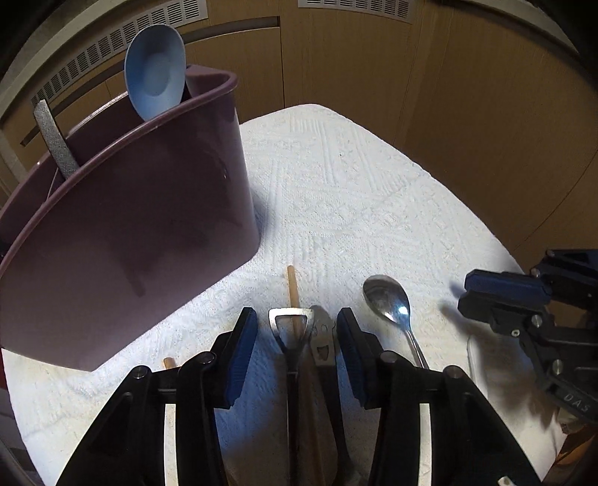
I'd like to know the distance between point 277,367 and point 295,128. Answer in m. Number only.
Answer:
0.219
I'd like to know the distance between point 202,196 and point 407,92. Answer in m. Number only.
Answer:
0.710
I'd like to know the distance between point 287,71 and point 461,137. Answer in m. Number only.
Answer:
0.495
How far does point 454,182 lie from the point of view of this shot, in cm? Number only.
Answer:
55.7
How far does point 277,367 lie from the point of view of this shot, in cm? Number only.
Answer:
11.2
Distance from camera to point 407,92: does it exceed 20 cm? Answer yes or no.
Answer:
yes
